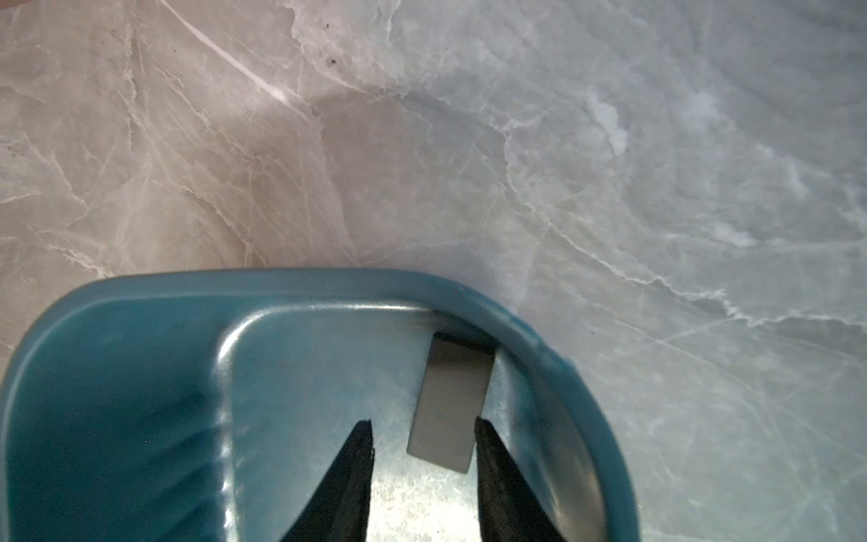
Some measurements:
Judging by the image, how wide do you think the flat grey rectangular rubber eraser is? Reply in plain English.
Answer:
I'd estimate 2.4cm.
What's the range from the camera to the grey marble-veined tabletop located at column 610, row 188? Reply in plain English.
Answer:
Depth: 11.5cm.
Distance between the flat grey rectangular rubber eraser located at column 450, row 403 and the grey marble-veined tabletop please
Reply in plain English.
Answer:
Somewhere around 9.7cm.
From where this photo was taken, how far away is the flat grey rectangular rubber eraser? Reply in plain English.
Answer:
Looks like 11.4cm.
